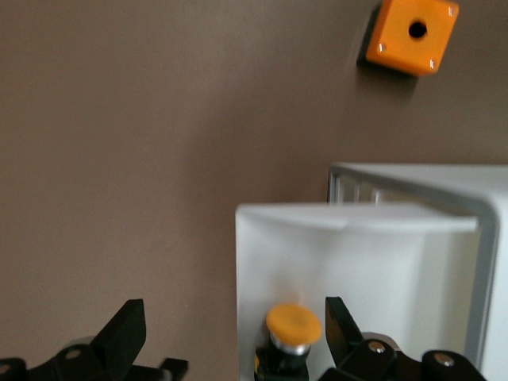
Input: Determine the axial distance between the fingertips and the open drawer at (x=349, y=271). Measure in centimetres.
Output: The along-axis distance from the fingertips to the open drawer at (x=349, y=271) works out to 5.8 centimetres.
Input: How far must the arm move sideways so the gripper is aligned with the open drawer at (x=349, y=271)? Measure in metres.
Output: To be in line with the open drawer at (x=349, y=271), the fingertips should slide 0.080 metres right.
